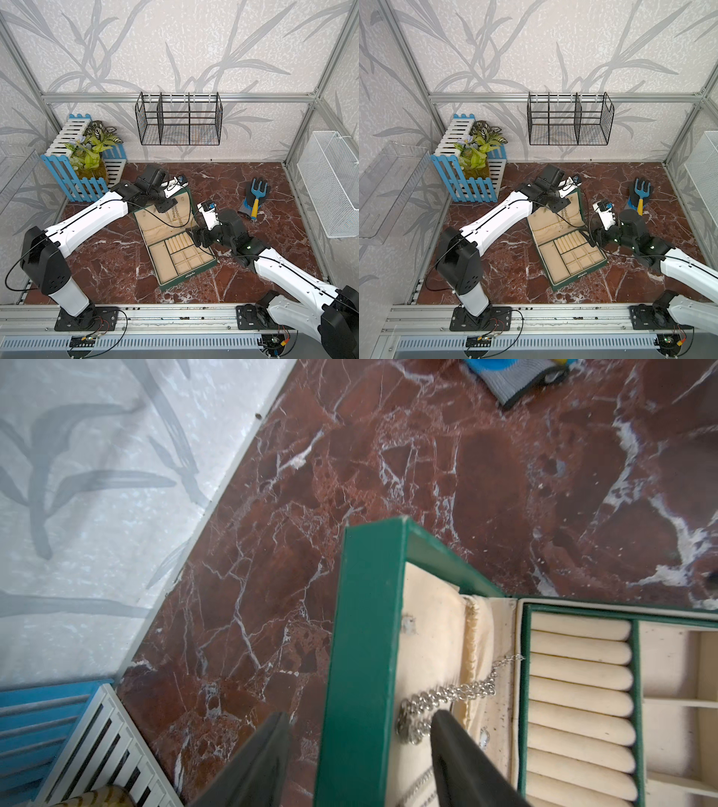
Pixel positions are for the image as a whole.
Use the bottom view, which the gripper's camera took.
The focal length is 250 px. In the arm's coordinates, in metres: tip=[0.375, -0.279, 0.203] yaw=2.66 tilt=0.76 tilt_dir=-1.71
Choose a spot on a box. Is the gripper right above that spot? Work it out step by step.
Box: pixel (361, 611)
Where the gripper would land: (358, 723)
Offset right in the picture ≈ 0.006 m
Offset up in the picture ≈ 0.038 m
Picture right, in the arm's axes = (cos(yaw), sin(yaw)) = (cos(2.66), sin(2.66)) = (-0.886, 0.463)
Picture up, in the arm's axes = (-sin(yaw), cos(yaw)) = (-0.463, -0.886)
Move = offset right * picture right + offset up * picture up = 0.006 * (-0.886, 0.463) + 0.038 * (-0.463, -0.886) = (-0.023, -0.031) m
New position = tip + move = (0.375, -0.279) + (-0.023, -0.031) = (0.352, -0.310) m
Distance to move = sqrt((-0.023)^2 + (-0.031)^2) = 0.039 m
Lined up (within 0.02 m)? 0.039 >= 0.02, so no
